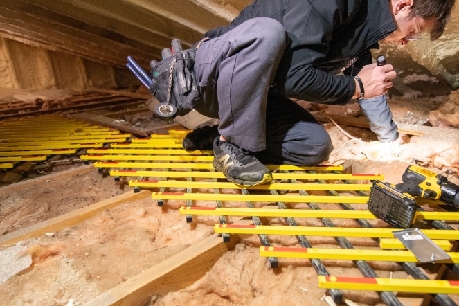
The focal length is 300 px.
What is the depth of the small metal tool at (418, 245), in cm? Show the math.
Edge pixels: (393, 232), (450, 259)
Actual size across the view ≈ 18.1 cm
Size in the image = √((450 − 393)² + (259 − 232)²) = 63 px
Distance = focal length × actual size / size in the image = 300 × 18.1 / 63 = 86.2 cm
